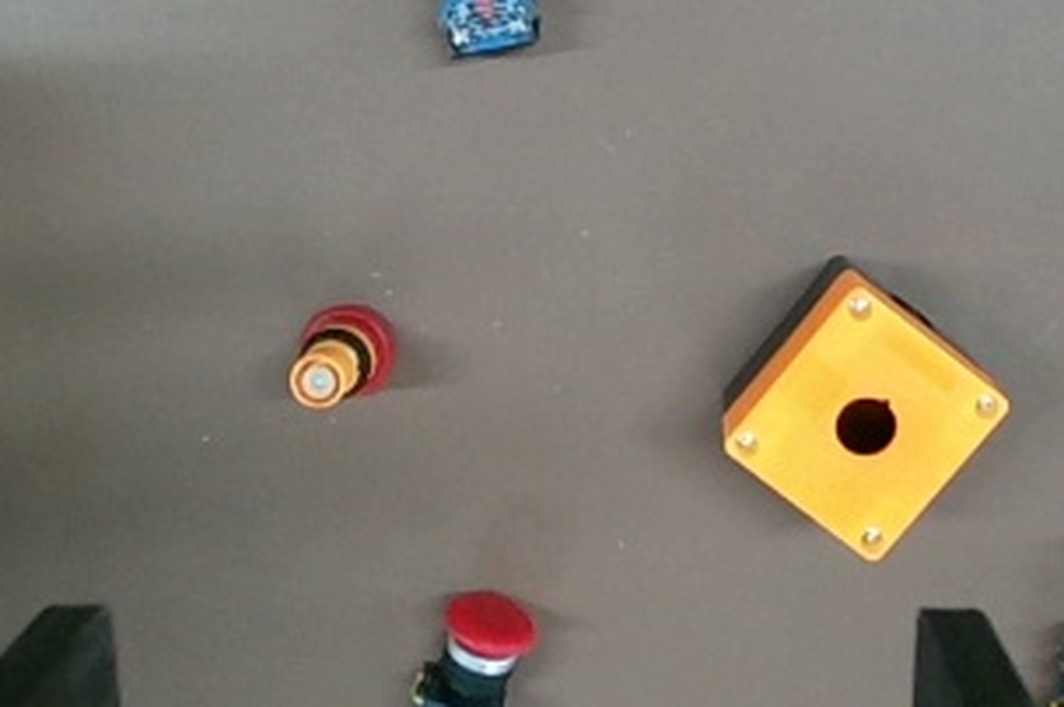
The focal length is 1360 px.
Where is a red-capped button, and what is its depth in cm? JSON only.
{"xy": [491, 628], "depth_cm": 54.7}
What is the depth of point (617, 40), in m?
0.531
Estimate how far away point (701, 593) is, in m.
0.564
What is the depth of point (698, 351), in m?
0.548
